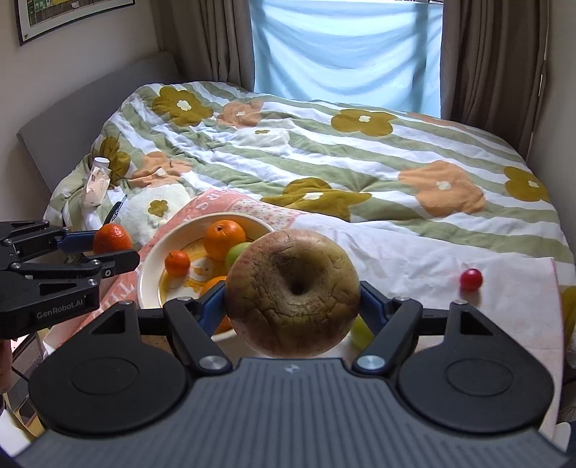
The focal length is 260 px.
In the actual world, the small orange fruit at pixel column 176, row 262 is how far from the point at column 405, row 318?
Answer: 31.3 centimetres
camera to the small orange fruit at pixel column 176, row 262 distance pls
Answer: 32.8 centimetres
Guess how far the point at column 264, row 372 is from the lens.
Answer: 5.5 centimetres
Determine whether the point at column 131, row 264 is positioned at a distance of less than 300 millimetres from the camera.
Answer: yes
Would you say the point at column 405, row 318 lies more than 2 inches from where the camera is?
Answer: yes
